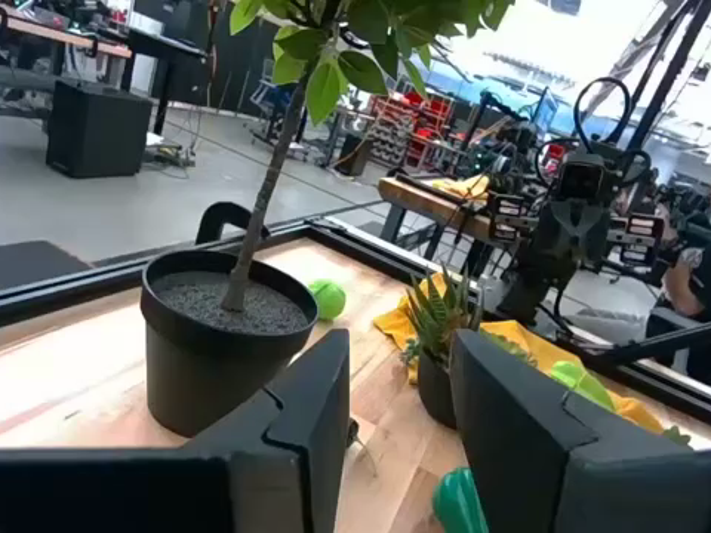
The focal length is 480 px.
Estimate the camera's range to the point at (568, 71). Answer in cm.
Approximately 400.9 centimetres
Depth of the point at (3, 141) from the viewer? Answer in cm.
Approximately 330.6 centimetres
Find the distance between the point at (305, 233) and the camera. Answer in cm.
Approximately 82.3 centimetres
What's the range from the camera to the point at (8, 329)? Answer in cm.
Approximately 36.3 centimetres
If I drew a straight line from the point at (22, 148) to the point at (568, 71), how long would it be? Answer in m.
Approximately 4.215 metres
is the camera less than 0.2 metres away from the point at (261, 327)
Nope
